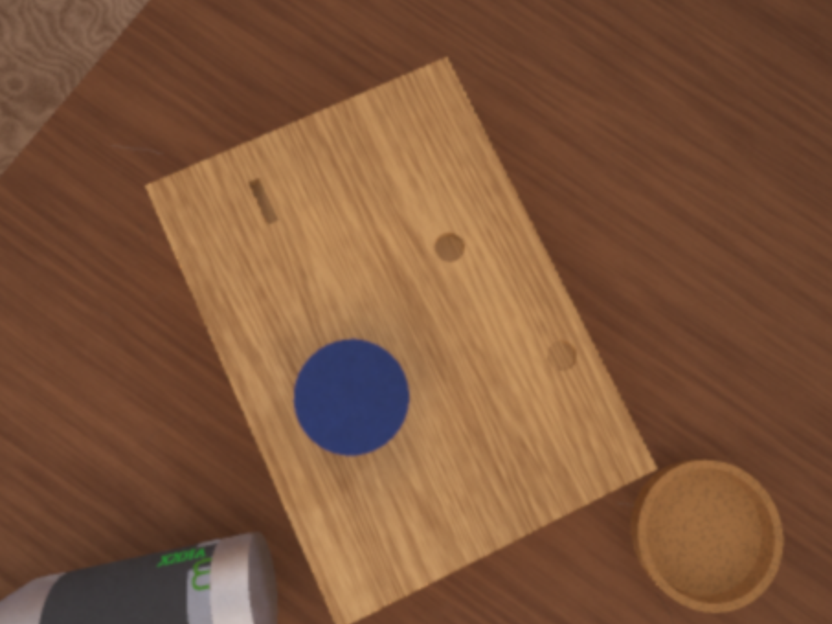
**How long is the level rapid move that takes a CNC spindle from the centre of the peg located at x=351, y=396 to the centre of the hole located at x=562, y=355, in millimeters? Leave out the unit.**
90

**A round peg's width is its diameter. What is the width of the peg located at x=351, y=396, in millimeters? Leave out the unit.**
45

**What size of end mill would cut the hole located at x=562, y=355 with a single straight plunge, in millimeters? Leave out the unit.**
13

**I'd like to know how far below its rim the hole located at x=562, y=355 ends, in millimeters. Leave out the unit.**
4

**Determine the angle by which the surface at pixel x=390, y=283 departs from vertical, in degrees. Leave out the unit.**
90

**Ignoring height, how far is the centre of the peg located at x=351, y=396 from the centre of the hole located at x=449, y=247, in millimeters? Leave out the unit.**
77

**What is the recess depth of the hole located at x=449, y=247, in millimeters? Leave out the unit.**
7

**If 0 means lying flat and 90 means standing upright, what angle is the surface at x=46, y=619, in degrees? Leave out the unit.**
30

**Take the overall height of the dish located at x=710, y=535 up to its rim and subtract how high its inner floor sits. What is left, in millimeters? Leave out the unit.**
9

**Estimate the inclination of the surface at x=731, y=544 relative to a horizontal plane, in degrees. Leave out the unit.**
0

